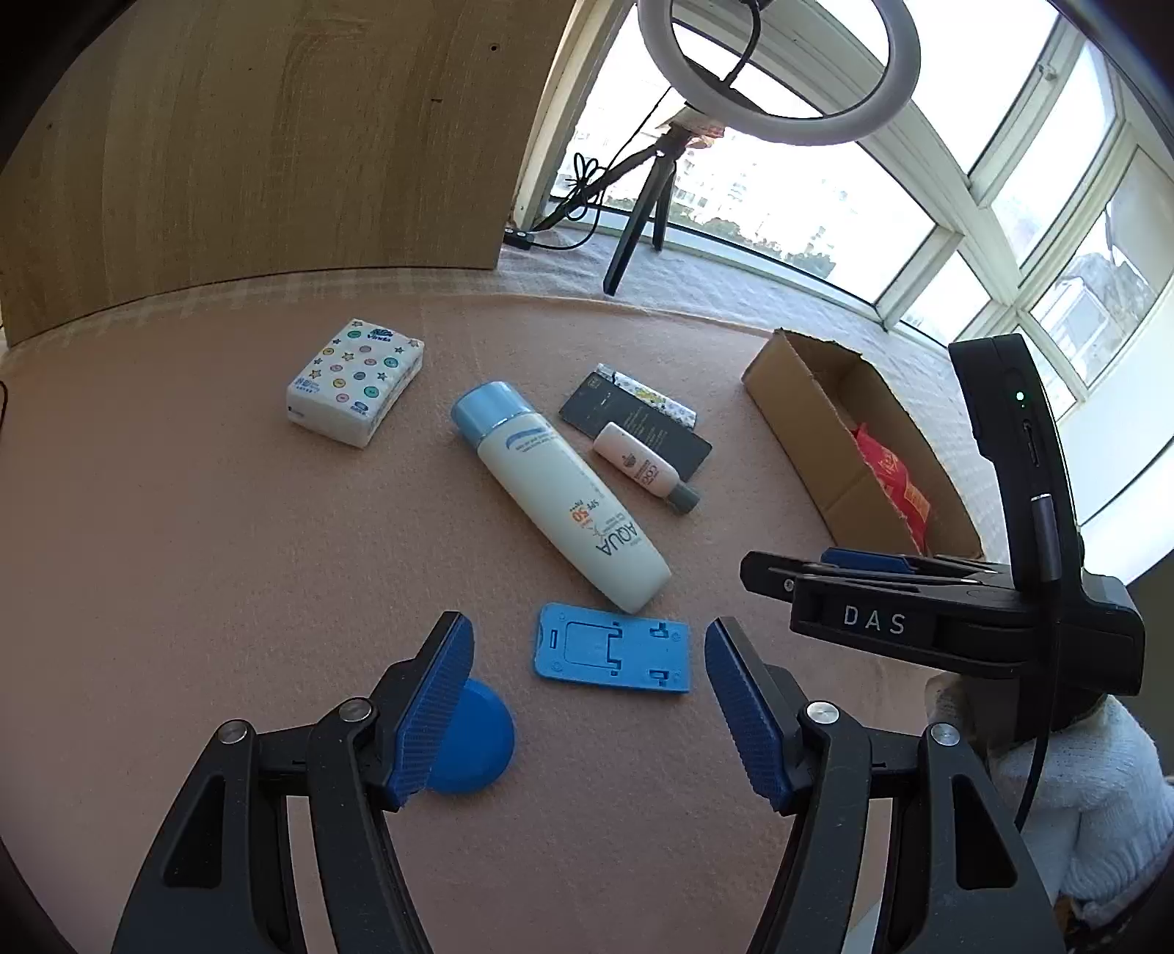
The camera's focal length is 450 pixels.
(1) If a scanner read this picture from top to bottom, which of the round blue lid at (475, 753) or the dark card at (596, 402) would get scanned first?
Solution: the dark card
(2) In a re-render with exponential distance fog, which would show weaker contrast, the white sunscreen bottle at (523, 452) or the round blue lid?
Solution: the white sunscreen bottle
